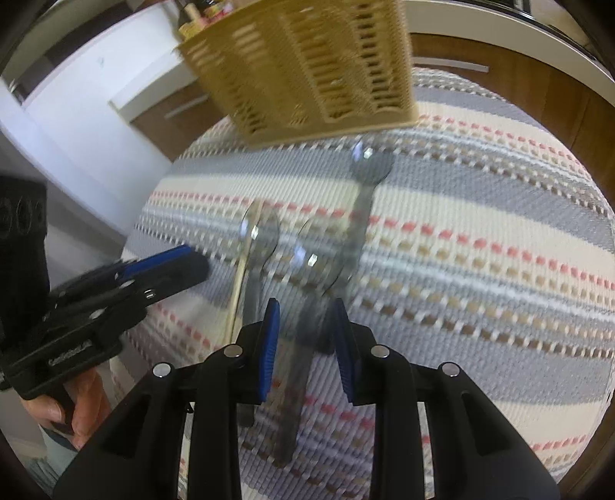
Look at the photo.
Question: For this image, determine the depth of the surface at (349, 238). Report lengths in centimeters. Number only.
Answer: 15.9

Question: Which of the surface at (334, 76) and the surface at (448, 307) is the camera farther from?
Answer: surface at (334, 76)

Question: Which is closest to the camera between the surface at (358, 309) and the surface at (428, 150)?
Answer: surface at (358, 309)

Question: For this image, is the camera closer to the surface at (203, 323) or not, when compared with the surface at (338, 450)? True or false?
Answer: false

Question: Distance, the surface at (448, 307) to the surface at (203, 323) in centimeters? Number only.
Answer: 17.9

